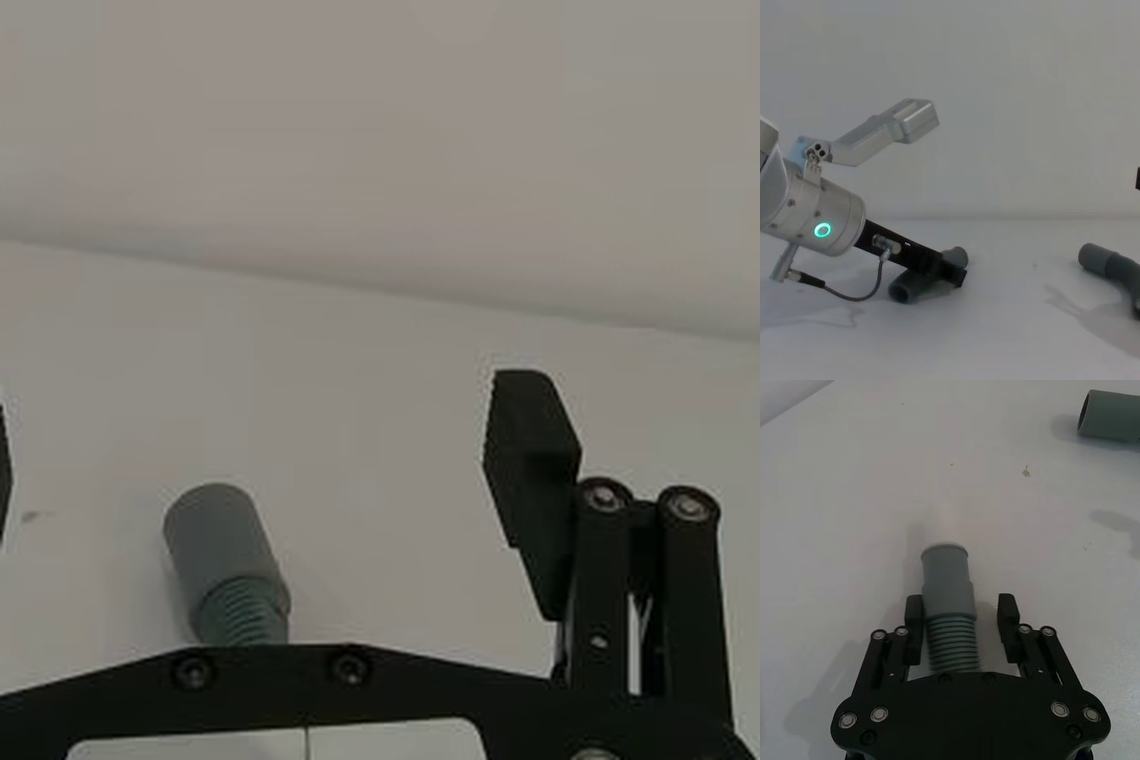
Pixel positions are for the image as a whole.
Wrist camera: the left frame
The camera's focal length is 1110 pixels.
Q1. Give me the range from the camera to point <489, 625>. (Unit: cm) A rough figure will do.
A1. 31 centimetres.

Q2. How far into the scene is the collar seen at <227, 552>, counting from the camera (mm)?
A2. 278 millimetres.

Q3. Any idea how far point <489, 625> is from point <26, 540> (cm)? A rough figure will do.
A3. 13 centimetres.

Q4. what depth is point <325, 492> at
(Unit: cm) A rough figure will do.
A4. 35 centimetres.

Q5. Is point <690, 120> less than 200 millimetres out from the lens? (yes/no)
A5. No.

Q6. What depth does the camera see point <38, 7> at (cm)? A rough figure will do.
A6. 38 centimetres.

